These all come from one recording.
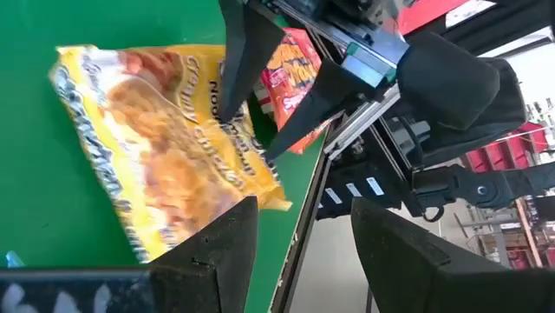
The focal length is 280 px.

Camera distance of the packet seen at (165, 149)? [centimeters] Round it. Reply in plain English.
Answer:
The distance between the camera and the packet seen at (165, 149) comes out to 15 centimetres.
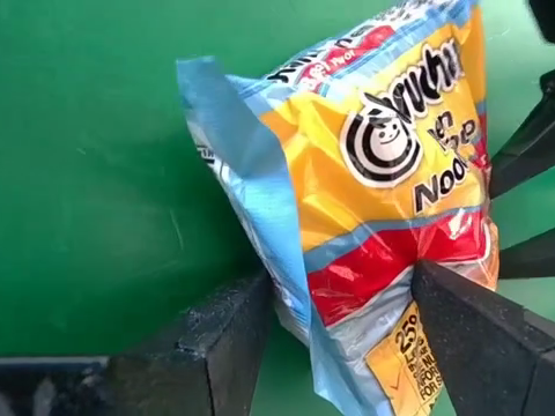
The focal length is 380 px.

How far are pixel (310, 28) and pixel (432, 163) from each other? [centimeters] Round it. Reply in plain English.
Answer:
As the crow flies, pixel (310, 28) to pixel (432, 163) is 6 centimetres.
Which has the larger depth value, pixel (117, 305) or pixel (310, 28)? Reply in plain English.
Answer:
Given pixel (117, 305) and pixel (310, 28), the farther one from the lens is pixel (310, 28).
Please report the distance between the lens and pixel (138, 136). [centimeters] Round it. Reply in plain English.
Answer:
Pixel (138, 136) lies at roughly 9 centimetres from the camera.
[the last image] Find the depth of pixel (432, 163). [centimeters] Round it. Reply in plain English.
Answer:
Pixel (432, 163) sits 10 centimetres from the camera.
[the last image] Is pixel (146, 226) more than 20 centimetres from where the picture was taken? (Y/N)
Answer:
N
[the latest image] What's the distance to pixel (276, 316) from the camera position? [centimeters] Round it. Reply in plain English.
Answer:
Seen from the camera, pixel (276, 316) lies at a depth of 11 centimetres.
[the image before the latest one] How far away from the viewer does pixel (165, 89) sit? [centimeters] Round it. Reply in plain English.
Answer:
The distance between the camera and pixel (165, 89) comes out to 15 centimetres.
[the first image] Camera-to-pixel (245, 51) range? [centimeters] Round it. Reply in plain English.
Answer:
The depth of pixel (245, 51) is 17 centimetres.
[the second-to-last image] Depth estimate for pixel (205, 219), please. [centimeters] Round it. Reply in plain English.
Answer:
Relative to the camera, pixel (205, 219) sits at a depth of 15 centimetres.
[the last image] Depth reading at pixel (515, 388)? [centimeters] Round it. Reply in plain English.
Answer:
Seen from the camera, pixel (515, 388) lies at a depth of 6 centimetres.
